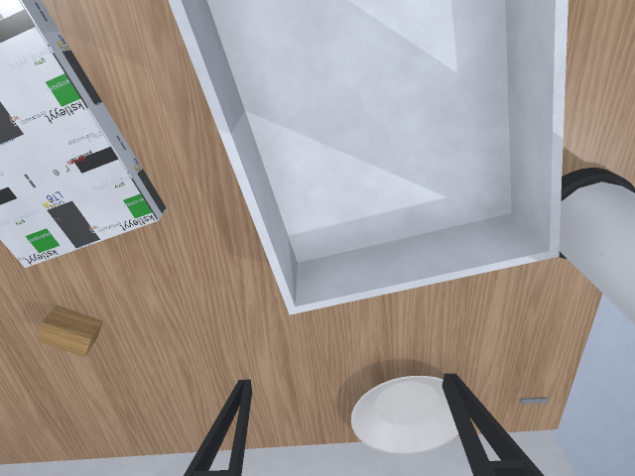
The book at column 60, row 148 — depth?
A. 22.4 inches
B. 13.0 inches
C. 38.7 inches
B

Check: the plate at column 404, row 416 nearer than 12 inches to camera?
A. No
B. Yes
A

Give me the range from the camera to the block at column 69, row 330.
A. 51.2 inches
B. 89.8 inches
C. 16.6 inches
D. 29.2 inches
C

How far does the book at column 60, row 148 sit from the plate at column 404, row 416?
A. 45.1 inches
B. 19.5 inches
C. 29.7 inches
B

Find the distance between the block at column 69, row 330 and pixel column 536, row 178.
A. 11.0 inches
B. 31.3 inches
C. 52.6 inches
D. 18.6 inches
D

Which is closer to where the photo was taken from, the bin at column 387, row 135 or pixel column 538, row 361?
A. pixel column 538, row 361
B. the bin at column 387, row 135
B

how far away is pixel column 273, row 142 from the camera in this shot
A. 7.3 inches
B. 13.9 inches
B

